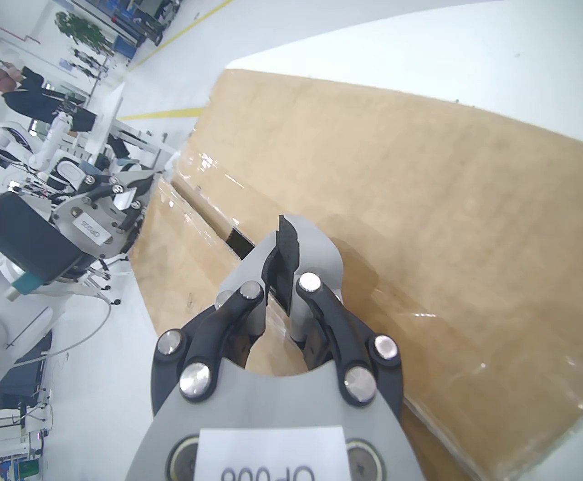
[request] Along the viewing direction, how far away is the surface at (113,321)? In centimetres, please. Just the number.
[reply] 218.7
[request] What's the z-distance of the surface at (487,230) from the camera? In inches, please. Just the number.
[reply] 7.3
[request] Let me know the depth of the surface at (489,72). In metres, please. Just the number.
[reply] 0.216
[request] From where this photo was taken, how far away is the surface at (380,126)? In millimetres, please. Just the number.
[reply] 276
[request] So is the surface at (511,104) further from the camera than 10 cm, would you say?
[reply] Yep.
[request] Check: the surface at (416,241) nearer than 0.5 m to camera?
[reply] Yep.
